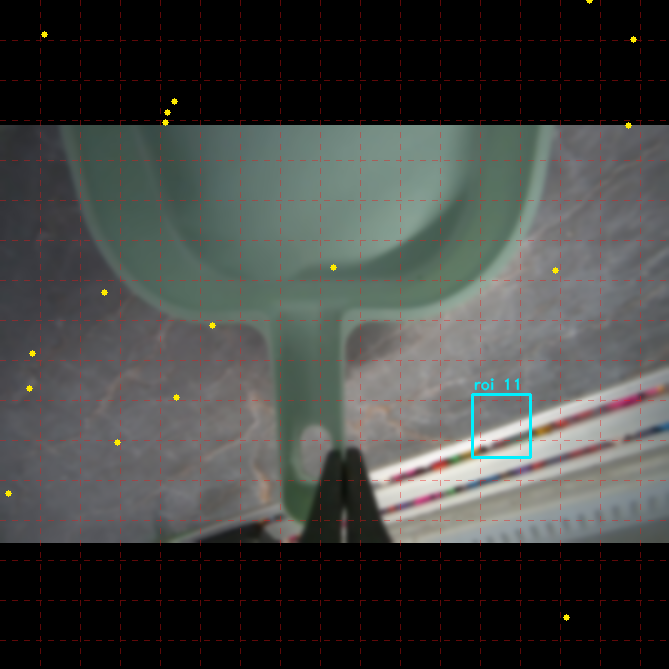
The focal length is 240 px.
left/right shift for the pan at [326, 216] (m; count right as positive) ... -0.004
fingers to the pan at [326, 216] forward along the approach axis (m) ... 0.046
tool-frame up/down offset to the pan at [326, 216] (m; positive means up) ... 0.084
